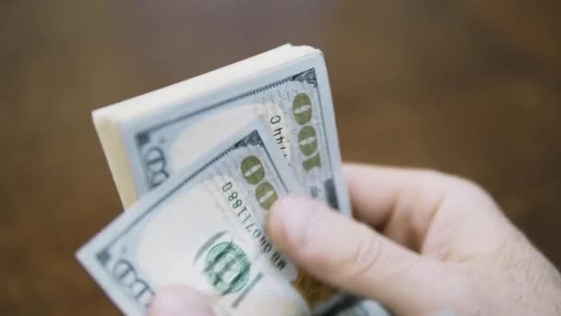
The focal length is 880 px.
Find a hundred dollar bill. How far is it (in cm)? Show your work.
Pixel: (223, 111)
Endpoints: (100, 137), (332, 111)
Apparent size = sqrt((332 - 100)**2 + (137 - 111)**2) = 233 px
True size ~ 7.1 cm
Depth = focal length * true size / apparent size = 880 * 7.1 / 233 = 26.8 cm
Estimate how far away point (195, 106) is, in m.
0.258
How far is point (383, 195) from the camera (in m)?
0.337
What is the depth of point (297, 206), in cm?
26.7
